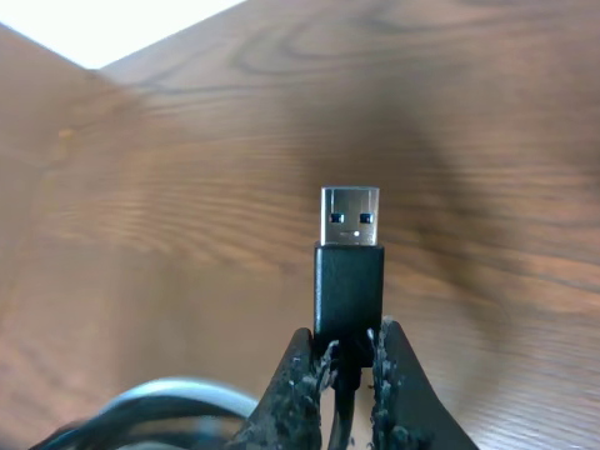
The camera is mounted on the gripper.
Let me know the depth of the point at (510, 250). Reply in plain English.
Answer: In camera coordinates, the point at (510, 250) has a depth of 237 mm.
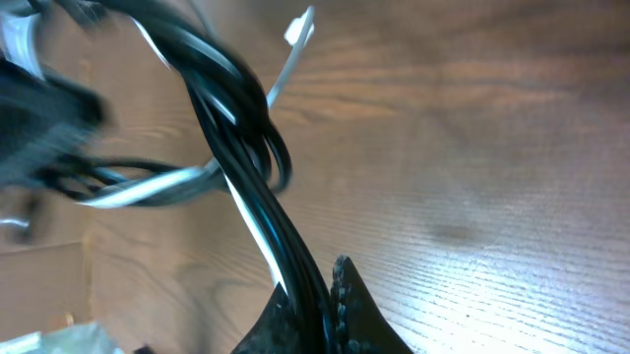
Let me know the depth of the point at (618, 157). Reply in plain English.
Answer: In camera coordinates, the point at (618, 157) has a depth of 164 mm.
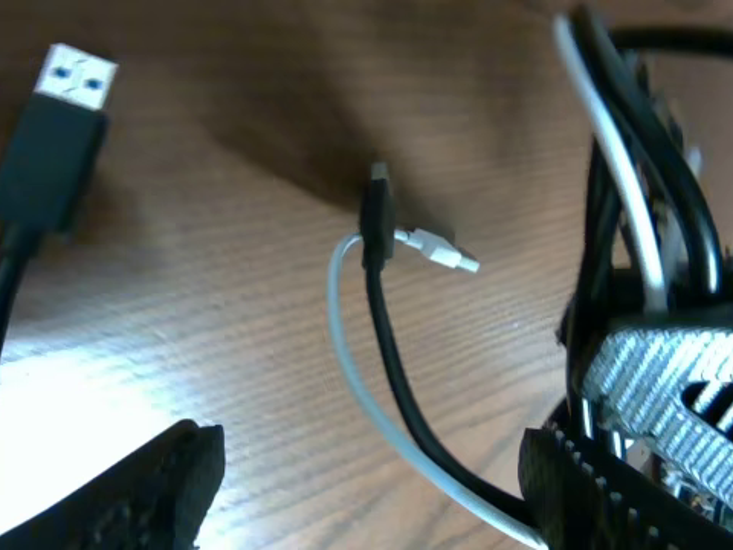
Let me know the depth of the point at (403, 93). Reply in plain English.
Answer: In camera coordinates, the point at (403, 93) has a depth of 162 mm.
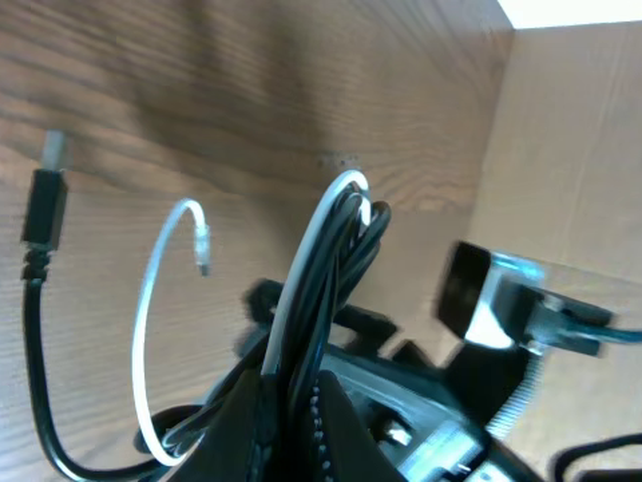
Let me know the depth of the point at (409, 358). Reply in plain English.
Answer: In camera coordinates, the point at (409, 358) has a depth of 213 mm.
